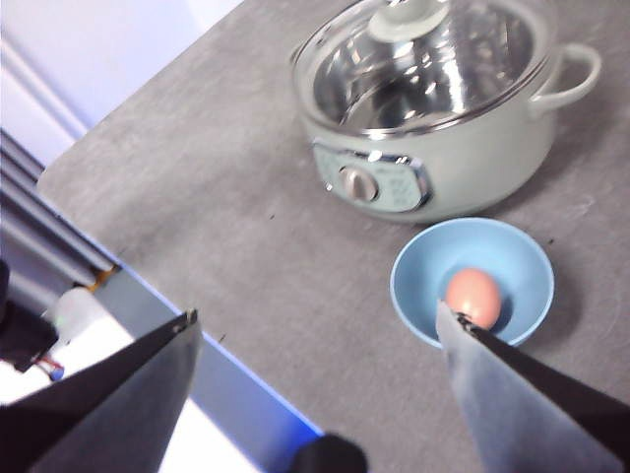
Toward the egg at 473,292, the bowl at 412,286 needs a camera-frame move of 43 millimetres to the right, 1 millimetre down and 30 millimetres back.
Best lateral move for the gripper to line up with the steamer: right.
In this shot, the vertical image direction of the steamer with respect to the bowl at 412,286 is up.
